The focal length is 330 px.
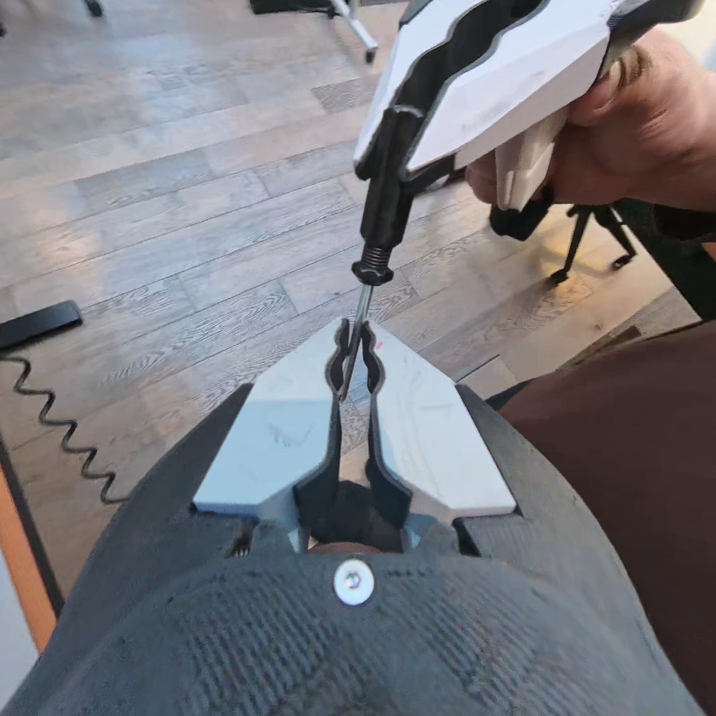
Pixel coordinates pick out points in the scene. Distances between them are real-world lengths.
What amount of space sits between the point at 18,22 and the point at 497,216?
2.249 meters

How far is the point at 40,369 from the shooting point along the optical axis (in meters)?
0.967

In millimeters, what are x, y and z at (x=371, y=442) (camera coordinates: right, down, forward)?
(3, 21, 82)

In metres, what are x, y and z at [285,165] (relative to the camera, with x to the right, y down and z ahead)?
(-0.304, -0.809, 1.363)

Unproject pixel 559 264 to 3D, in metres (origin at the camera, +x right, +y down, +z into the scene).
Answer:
(0.909, -0.426, 1.483)

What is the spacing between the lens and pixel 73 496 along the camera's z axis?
89.3 centimetres

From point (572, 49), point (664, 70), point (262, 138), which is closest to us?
point (572, 49)

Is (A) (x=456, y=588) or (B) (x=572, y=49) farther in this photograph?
(B) (x=572, y=49)

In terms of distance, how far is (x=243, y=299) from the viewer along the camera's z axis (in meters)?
1.154

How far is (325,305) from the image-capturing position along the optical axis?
47.53 inches

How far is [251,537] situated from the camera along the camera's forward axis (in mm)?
61

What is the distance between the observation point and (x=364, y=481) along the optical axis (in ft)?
3.443

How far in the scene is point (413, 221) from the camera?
1400 mm

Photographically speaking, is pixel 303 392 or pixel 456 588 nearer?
pixel 456 588

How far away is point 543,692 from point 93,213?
1.553 metres

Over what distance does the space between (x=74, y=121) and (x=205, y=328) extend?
0.989 meters

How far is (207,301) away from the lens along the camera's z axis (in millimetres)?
1127

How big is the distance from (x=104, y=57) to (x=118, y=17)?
26.6cm

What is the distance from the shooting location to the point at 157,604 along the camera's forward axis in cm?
4.8

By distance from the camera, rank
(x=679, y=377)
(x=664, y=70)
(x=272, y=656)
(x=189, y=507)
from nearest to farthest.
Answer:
(x=272, y=656)
(x=189, y=507)
(x=664, y=70)
(x=679, y=377)

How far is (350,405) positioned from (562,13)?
1.058m

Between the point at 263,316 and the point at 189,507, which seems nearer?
the point at 189,507

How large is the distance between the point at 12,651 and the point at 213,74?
6.327 feet
